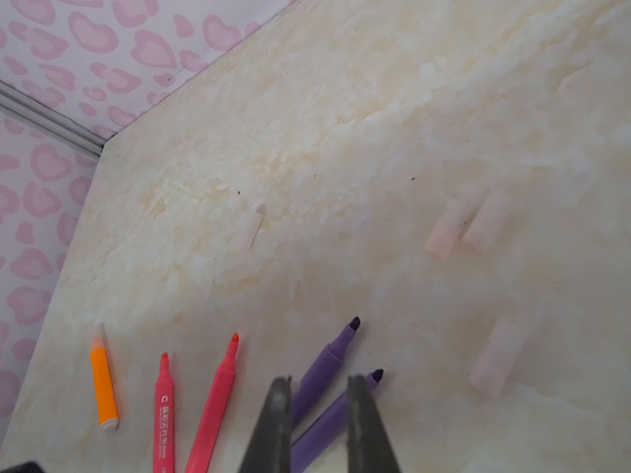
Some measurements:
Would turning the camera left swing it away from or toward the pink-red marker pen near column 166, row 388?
toward

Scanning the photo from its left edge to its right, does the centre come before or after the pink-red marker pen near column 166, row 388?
after

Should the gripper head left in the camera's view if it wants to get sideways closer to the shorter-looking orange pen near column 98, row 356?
yes

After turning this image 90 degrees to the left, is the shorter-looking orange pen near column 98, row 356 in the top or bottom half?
bottom

